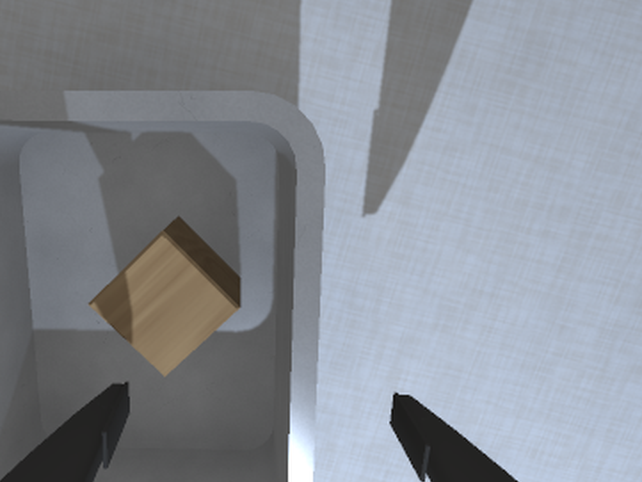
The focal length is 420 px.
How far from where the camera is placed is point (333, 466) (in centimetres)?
19.7

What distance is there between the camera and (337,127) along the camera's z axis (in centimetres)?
16.8

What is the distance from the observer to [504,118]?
0.588 feet

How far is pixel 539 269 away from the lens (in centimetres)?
19.5

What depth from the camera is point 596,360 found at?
208 millimetres

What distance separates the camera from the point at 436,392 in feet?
0.65

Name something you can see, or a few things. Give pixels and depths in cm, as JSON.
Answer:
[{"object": "block", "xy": [169, 296], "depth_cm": 13.0}, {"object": "bin", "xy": [41, 353], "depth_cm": 15.9}]

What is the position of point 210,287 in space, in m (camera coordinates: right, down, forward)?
(-0.037, 0.015, 0.132)

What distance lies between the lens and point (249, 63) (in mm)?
156

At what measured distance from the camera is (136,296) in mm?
128

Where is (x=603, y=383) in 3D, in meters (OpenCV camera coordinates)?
(0.114, 0.060, 0.211)
